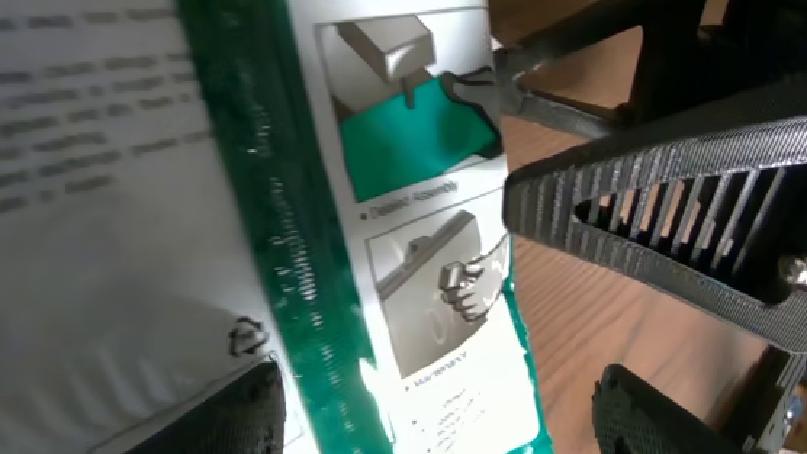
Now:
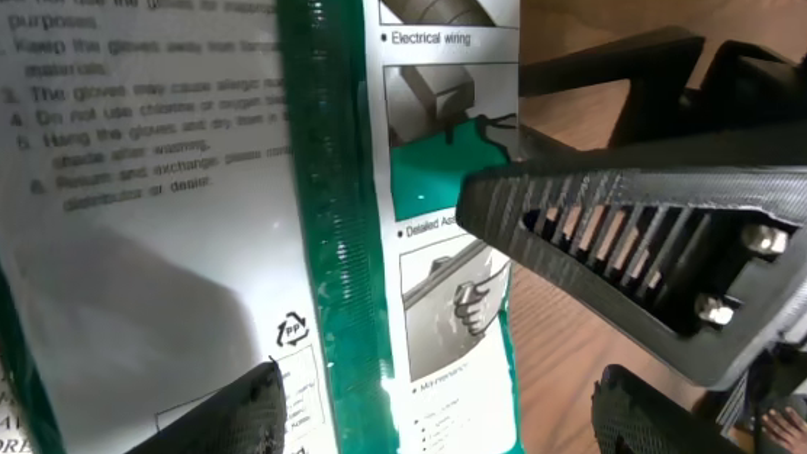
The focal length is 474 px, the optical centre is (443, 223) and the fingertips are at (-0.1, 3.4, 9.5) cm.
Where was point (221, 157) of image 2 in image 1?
[124, 149]
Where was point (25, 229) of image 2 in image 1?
out of view
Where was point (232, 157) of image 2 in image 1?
[140, 148]
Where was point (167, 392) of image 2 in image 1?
[100, 422]
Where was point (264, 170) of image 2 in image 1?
[184, 160]
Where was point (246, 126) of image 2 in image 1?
[151, 111]
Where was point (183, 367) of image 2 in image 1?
[117, 389]
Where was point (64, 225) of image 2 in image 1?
out of view
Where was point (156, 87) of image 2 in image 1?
[22, 74]
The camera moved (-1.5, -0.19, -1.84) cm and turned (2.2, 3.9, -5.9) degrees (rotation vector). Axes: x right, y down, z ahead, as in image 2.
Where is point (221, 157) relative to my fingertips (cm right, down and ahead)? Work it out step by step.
Same point in image 1: (124, 149)
Lens distortion: small
With the camera's turn undone = (124, 149) rotated by (-2.2, -3.9, 5.9) degrees = (86, 129)
Parallax in x = 86 - 221 = -135 px
Pixels from centre = 86 - 443 = -357 px
Depth = (focal length * move right - pixels from centre * move ahead) / parallax = (474 * (-1.5) - (-357) * (-1.84)) / (-135) = (-711 - 656.88) / (-135) = -1367.88 / (-135) = 10.1 cm
Right of the camera = (x - centre x) * depth / focal length = (221 - 443) * 10.1 / 474 = -4.7 cm
Down from the camera = (y - centre y) * depth / focal length = (157 - 223) * 10.1 / 474 = -1.4 cm
Offset = (right, down, depth) - fingertips = (-4.7, -1.4, 10.1) - (-0.1, 3.4, 9.5) = (-4.6, -4.8, 0.6) cm
Would the fingertips close on that exact spot? no
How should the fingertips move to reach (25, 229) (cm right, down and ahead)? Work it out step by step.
Same point in image 1: out of view, so can't triangulate
Depth ~ 7.9 cm
Right of the camera = (x - centre x) * depth / focal length = (25 - 443) * 7.9 / 474 = -7.0 cm
Down from the camera = (y - centre y) * depth / focal length = (229 - 223) * 7.9 / 474 = 0.1 cm
Offset = (right, down, depth) - fingertips = (-7.0, 0.1, 7.9) - (-0.1, 3.4, 9.5) = (-6.9, -3.3, -1.6) cm
Would the fingertips close on that exact spot? no
